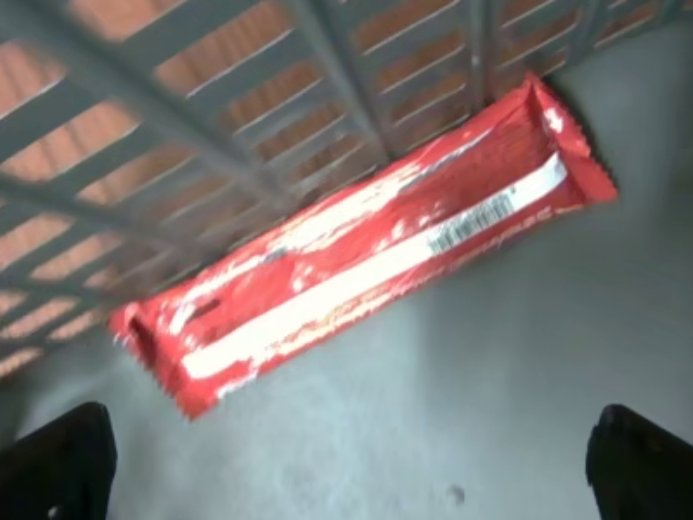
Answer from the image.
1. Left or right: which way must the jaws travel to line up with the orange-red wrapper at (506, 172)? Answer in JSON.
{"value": "right"}
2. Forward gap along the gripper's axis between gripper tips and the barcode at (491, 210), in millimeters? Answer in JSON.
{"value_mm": 97}
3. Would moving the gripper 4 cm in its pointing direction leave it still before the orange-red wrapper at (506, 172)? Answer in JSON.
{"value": true}
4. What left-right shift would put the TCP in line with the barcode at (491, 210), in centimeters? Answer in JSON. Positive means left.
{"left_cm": -4.7}
